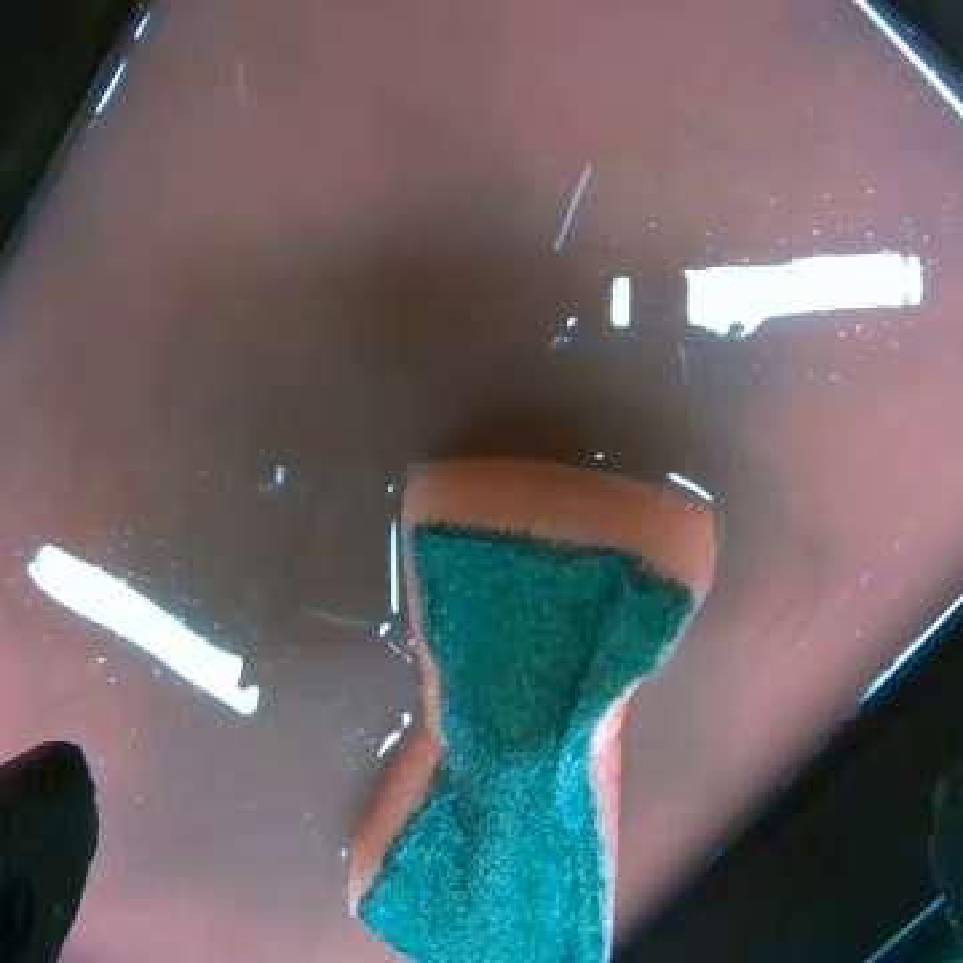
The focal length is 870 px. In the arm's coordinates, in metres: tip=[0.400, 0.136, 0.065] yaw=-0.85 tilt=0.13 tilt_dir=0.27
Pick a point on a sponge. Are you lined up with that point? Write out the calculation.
Sponge: pixel (557, 563)
Where the gripper would land: (496, 613)
Gap right in the image ≈ 0.009 m
Gap up in the image ≈ 0.008 m
Image right, in the arm's axes = (cos(yaw), sin(yaw)) = (cos(-0.85), sin(-0.85)) = (0.660, -0.751)
Image up, in the arm's axes = (-sin(yaw), cos(yaw)) = (0.751, 0.660)
Move = gap right · image right + gap up · image up = 0.009 · (0.660, -0.751) + 0.008 · (0.751, 0.660) = (0.012, -0.001) m
Goal = tip + move = (0.400, 0.136) + (0.012, -0.001) = (0.412, 0.135) m
Distance to move = √(0.012² + (-0.001)²) = 0.012 m
Lined up (within 0.02 m)? 0.012 < 0.02, so yes
